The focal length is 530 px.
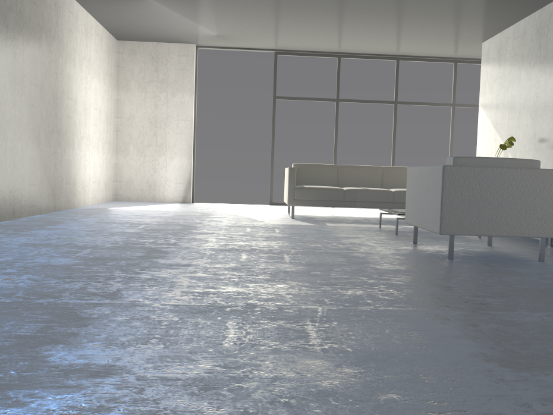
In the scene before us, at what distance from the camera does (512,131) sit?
6.57m

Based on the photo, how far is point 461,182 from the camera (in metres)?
3.29

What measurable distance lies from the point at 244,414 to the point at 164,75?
778 cm

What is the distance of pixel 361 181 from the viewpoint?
21.9 ft

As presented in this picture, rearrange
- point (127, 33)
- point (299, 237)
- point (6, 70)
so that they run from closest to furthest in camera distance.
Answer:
point (299, 237)
point (6, 70)
point (127, 33)

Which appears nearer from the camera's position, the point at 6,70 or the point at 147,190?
the point at 6,70

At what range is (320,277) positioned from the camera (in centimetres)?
258

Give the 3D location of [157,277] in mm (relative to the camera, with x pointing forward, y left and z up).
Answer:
(2455, 550, -327)

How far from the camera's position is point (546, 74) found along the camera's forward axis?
5.83 meters

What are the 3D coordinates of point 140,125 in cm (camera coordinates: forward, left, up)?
(830, 214, 128)

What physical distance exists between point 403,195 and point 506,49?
254 centimetres

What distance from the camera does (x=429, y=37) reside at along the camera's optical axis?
738 centimetres

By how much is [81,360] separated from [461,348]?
3.51 feet

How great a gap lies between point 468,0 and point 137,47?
4.93 metres

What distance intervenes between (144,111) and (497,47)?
5241 mm

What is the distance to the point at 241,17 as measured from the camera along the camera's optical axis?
6755 millimetres

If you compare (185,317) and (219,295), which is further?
(219,295)

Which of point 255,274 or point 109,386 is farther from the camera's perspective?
point 255,274

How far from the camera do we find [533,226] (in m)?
3.32

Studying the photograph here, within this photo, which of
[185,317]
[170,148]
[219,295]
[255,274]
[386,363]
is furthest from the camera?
[170,148]

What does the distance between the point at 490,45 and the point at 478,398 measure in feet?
23.3

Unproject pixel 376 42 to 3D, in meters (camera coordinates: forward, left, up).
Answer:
(7.74, -1.48, 2.43)

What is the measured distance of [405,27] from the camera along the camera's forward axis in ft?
22.7
